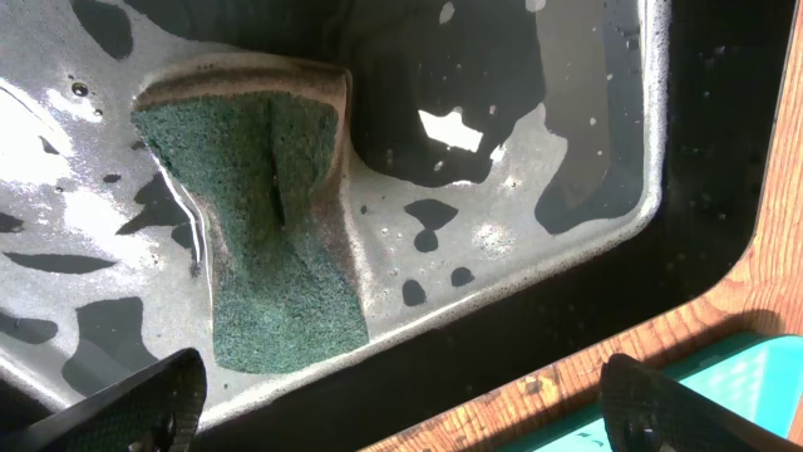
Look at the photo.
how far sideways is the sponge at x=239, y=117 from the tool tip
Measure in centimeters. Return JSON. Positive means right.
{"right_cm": -3.6}
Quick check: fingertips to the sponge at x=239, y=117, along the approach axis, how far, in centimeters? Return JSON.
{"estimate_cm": 2.2}
